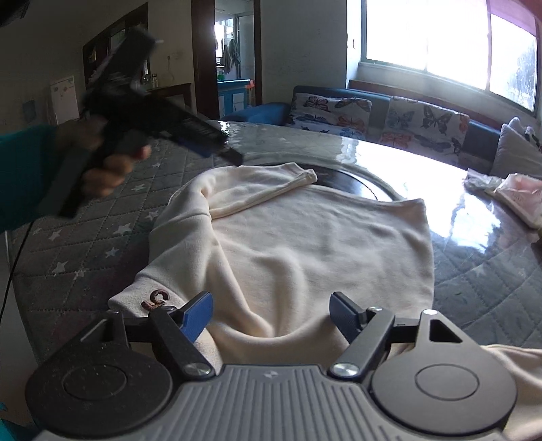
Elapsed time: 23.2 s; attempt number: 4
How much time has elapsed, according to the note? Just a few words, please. 23.2 s
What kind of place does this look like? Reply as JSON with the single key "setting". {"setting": "indoor room with seating and windows"}
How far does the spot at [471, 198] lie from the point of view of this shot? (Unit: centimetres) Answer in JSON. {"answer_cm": 34.6}
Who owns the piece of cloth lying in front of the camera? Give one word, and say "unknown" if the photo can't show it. Unknown
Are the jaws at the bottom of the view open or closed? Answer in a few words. They are open.
